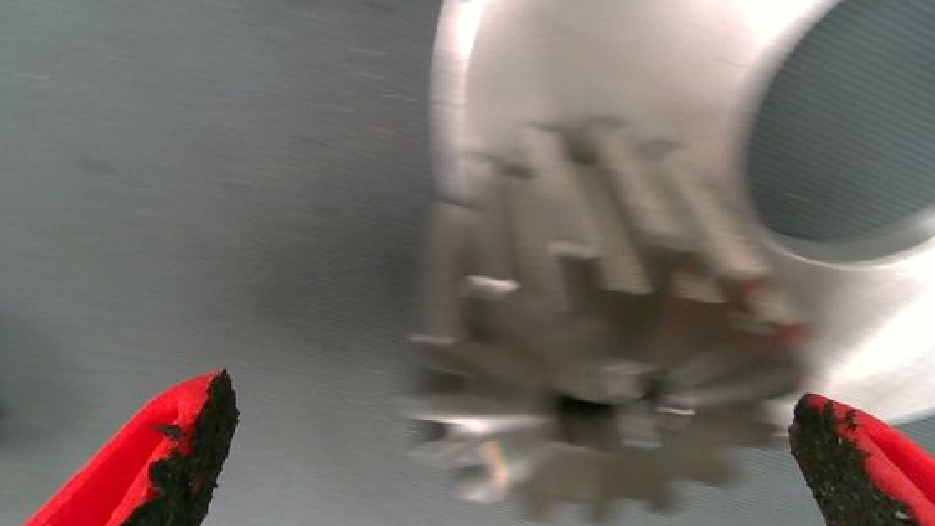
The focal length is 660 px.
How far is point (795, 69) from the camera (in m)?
0.098
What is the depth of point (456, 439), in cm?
8.7
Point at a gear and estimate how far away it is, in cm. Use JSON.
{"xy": [609, 337], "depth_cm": 7.6}
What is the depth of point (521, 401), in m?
0.082
